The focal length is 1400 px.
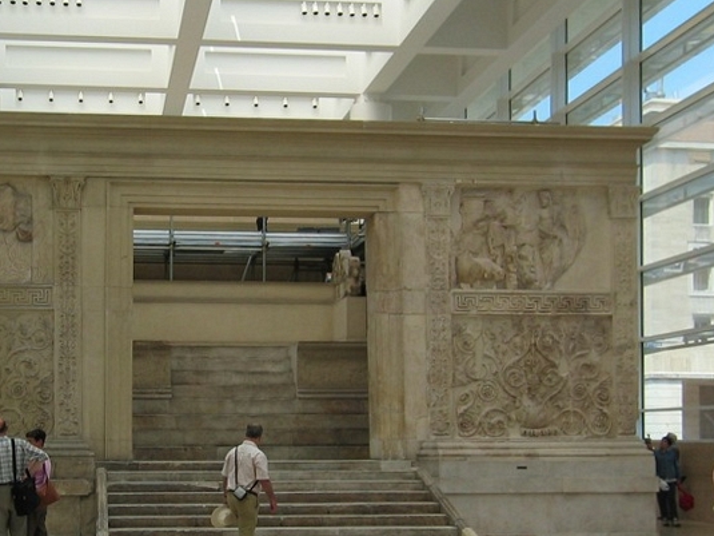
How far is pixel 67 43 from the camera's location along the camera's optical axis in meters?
25.6

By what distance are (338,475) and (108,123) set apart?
5.45 meters

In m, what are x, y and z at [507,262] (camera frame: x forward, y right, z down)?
(19.24, 2.05, -0.07)

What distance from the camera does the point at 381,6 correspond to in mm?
25318

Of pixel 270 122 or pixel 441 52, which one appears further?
pixel 441 52

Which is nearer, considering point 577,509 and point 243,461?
point 243,461

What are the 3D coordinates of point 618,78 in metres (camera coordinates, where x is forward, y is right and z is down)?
(28.31, 5.22, -3.79)

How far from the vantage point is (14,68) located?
91.6 ft

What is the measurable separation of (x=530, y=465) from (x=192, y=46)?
34.8ft

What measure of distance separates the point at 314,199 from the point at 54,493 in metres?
6.11

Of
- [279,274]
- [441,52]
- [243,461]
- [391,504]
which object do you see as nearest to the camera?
[243,461]

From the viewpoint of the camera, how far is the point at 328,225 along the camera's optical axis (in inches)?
1403

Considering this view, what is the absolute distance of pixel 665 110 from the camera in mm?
26458

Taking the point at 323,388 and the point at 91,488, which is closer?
the point at 91,488

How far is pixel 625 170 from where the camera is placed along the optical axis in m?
19.5

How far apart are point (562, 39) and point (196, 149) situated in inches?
581

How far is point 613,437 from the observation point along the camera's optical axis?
62.3ft

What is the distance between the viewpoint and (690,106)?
2542 centimetres

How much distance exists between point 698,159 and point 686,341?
3328 mm

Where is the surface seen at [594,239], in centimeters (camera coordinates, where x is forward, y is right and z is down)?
(1953, 327, -39)

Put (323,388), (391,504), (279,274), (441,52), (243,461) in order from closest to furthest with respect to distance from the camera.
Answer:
(243,461), (391,504), (323,388), (441,52), (279,274)

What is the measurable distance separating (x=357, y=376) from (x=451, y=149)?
567cm

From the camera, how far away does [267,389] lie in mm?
22966
